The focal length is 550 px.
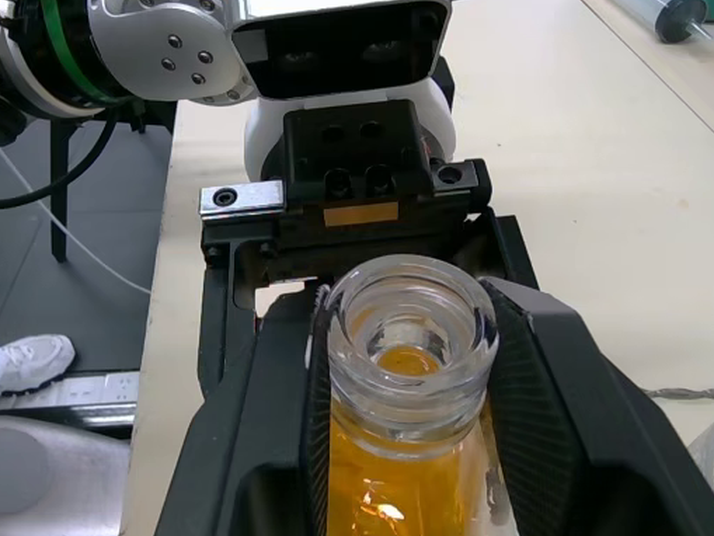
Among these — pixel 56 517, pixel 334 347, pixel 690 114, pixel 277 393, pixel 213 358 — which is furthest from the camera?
pixel 690 114

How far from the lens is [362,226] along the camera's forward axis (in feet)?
0.446

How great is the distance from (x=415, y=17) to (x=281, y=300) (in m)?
0.054

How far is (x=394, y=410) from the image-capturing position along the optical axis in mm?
83

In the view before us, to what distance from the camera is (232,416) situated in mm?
65

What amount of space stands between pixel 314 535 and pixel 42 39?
0.227 m

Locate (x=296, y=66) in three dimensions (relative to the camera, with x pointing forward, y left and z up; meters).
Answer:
(0.106, 0.012, 0.039)

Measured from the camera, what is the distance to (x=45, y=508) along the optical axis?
1.123ft

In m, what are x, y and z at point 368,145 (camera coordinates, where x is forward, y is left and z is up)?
(0.132, -0.003, 0.029)

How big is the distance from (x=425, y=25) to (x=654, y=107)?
39.8 cm

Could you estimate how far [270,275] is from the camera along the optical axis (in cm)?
14.6

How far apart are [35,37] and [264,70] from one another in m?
0.162

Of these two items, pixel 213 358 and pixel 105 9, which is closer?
pixel 213 358

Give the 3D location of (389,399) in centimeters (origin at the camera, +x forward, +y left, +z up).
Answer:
(8.1, -0.5, -1.9)

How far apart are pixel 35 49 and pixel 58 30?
0.014 meters

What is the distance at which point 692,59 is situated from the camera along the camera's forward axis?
475mm

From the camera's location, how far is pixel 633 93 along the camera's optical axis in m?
0.433

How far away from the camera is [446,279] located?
0.302 ft

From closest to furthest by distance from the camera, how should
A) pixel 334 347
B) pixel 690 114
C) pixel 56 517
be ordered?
pixel 334 347 → pixel 56 517 → pixel 690 114

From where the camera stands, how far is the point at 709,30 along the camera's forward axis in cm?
51.5

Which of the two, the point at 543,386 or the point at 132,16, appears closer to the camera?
the point at 543,386

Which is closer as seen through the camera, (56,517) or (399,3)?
(399,3)

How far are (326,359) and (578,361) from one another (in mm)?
35
